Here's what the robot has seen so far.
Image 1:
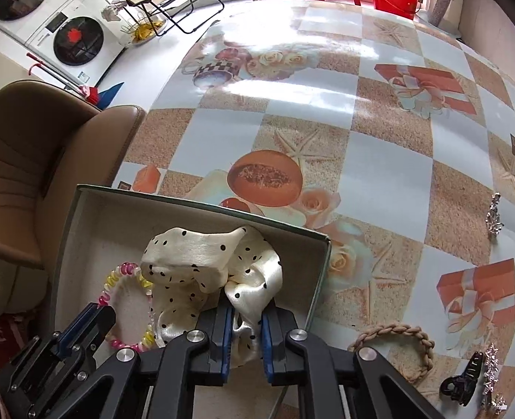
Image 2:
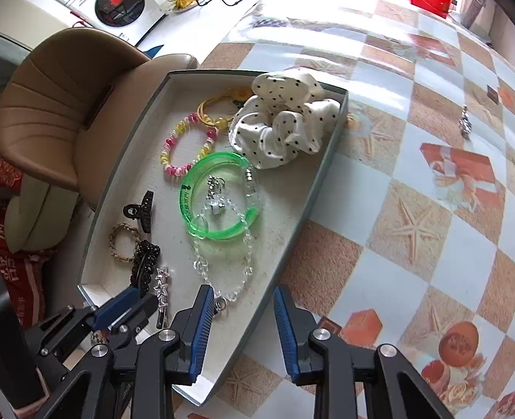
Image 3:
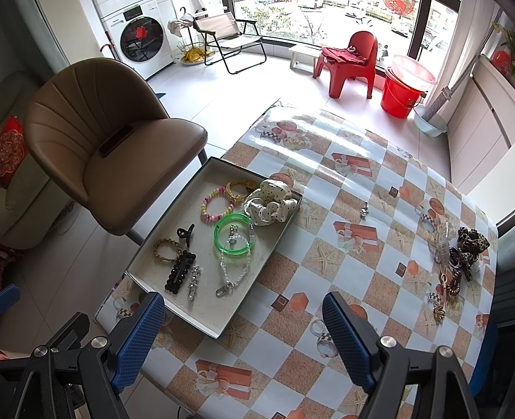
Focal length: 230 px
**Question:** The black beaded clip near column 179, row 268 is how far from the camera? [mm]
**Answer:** That's 381 mm.

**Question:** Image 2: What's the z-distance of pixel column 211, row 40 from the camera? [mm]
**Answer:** About 1159 mm from the camera.

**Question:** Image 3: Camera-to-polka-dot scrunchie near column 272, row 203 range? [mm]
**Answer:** About 407 mm from the camera.

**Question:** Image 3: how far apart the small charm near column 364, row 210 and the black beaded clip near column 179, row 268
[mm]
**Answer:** That's roughly 380 mm.

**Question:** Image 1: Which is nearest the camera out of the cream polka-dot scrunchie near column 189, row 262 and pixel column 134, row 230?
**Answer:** Should be the cream polka-dot scrunchie near column 189, row 262.

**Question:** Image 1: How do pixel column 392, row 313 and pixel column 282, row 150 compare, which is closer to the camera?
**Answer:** Pretty sure it's pixel column 392, row 313.

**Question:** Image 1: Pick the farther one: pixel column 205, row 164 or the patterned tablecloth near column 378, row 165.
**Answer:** pixel column 205, row 164

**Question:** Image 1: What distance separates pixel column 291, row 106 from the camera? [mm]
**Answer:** Looks like 167 mm.

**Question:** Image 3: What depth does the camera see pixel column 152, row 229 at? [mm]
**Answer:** Its depth is about 396 mm.

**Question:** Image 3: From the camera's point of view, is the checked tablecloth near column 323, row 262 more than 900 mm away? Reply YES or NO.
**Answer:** NO

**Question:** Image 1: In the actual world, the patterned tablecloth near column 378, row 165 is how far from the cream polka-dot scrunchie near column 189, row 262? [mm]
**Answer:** About 131 mm apart.

